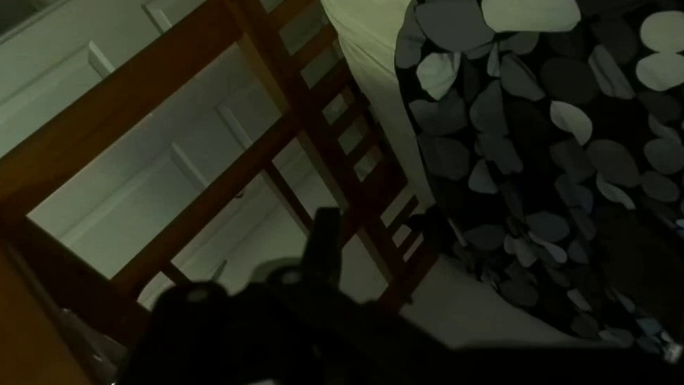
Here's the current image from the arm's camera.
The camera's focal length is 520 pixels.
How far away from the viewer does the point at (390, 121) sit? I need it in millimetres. 1146 mm.
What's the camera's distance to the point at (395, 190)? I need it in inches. 56.2 in.
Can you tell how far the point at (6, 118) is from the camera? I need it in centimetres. 150.8 cm.
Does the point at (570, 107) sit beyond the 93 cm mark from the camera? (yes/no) No.
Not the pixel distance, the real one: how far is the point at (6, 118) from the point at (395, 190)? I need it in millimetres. 1097 mm.
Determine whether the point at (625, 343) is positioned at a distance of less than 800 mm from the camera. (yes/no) No.
